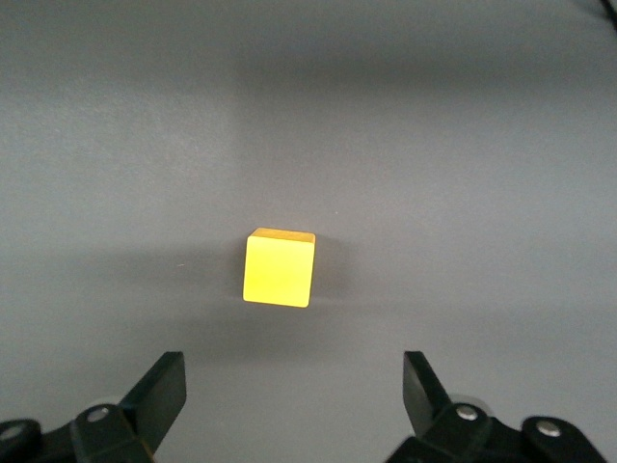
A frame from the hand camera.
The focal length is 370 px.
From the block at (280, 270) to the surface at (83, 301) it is 7.6 in.
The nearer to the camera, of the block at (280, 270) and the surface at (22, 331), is the block at (280, 270).
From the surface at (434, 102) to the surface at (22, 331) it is 16.3 in.
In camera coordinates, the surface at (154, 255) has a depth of 12.8 in.
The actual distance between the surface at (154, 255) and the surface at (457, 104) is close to 11.3 in.
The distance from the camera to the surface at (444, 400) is 4.5 in.
